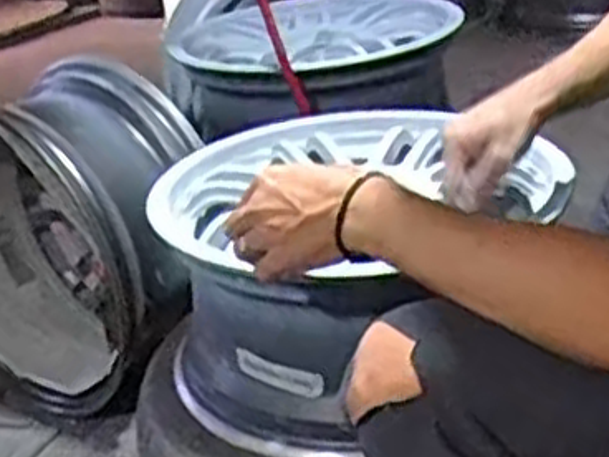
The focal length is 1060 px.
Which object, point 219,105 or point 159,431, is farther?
point 219,105

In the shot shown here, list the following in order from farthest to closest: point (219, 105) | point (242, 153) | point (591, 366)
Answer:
point (219, 105), point (242, 153), point (591, 366)

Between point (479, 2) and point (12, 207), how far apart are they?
1367 millimetres

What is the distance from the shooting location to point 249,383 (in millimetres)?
999

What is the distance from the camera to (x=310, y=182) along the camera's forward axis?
780 mm

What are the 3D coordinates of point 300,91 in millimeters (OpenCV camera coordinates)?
(-5, -167, 1303)

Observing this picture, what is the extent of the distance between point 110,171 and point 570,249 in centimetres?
74.6

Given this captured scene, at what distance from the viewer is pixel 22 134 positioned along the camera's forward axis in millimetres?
1195

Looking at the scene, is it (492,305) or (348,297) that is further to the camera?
(348,297)

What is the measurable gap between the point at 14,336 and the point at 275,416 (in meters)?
0.609

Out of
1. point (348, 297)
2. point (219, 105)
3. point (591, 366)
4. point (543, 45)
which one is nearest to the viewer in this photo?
point (591, 366)

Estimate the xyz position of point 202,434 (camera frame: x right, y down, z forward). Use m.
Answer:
(-0.096, 0.195, 1.011)

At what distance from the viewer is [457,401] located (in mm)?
649

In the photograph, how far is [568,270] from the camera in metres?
0.627

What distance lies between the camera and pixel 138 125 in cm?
127.0

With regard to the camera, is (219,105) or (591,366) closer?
(591,366)

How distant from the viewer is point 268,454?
3.178ft

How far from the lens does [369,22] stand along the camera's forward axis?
1.461 m

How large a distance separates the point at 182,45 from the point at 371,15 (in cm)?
27.1

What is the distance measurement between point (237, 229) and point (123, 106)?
507mm

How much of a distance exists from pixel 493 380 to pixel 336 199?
0.179m

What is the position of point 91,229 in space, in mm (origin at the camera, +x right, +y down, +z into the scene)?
(-238, 1, 1207)

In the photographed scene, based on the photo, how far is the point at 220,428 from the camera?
1010 millimetres
